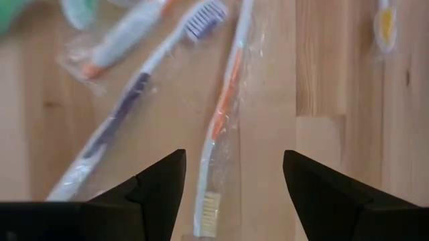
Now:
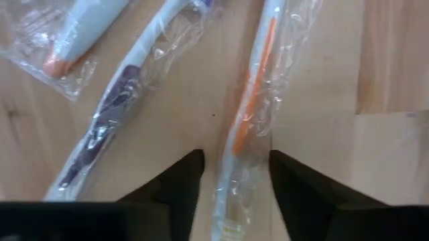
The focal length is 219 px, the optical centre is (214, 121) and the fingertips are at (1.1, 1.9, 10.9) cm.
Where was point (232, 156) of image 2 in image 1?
[212, 140]
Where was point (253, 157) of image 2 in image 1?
[226, 144]
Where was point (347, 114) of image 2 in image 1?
[290, 117]
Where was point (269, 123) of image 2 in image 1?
[237, 120]
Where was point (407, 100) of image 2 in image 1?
[328, 107]
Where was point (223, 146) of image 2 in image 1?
[205, 133]
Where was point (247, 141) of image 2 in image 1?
[222, 129]
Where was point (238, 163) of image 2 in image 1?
[215, 146]
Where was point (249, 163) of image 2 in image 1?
[224, 147]
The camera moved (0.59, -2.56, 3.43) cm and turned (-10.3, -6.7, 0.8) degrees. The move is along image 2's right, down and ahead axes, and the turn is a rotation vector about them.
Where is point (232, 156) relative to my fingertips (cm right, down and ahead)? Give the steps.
Match in image 1: (212, 140)
Lens distortion: small
Corrected for the turn = (212, 140) rotated by (10.3, 6.7, -0.8) degrees = (238, 100)
Shift in y = 100 - 156 = -56 px
Pixels from centre = 100 - 121 = -21 px
Depth = (focal length * move down - pixels from centre * move ahead) / shift = (219 * (-2.56) - (-21) * 3.43) / (-56) = (-560.64 - (-72.03)) / (-56) = -488.61 / (-56) = 8.7 cm
Right of the camera = (x - centre x) * depth / focal length = (232 - 214) * 8.7 / 219 = 0.7 cm
Down from the camera = (y - centre y) * depth / focal length = (156 - 121) * 8.7 / 219 = 1.4 cm
From the fingertips = (right, down, depth) - fingertips = (0.7, 1.4, 8.7) - (1.1, 1.9, 10.9) = (-0.4, -0.5, -2.2) cm
Between the fingers? maybe
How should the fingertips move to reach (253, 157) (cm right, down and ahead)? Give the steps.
Match in image 1: (226, 144)
Lens distortion: small
Corrected for the turn = (226, 144) rotated by (10.3, 6.7, -0.8) degrees = (252, 104)
Shift in y = 104 - 157 = -53 px
Pixels from centre = 104 - 121 = -17 px
Depth = (focal length * move down - pixels from centre * move ahead) / shift = (219 * (-2.56) - (-17) * 3.43) / (-53) = (-560.64 - (-58.31)) / (-53) = -502.33 / (-53) = 9.5 cm
Right of the camera = (x - centre x) * depth / focal length = (253 - 214) * 9.5 / 219 = 1.7 cm
Down from the camera = (y - centre y) * depth / focal length = (157 - 121) * 9.5 / 219 = 1.6 cm
From the fingertips = (right, down, depth) - fingertips = (1.7, 1.6, 9.5) - (1.1, 1.9, 10.9) = (0.6, -0.3, -1.4) cm
Between the fingers? yes
